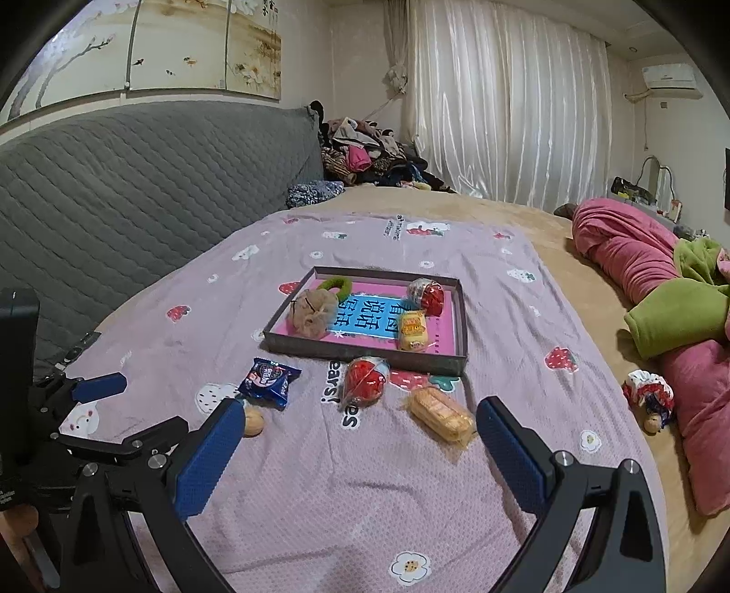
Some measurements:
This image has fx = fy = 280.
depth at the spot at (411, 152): 2.20 m
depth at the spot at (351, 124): 1.78 m
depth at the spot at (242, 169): 0.98 m
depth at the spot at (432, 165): 2.23 m
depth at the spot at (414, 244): 0.72 m
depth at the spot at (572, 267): 0.68 m
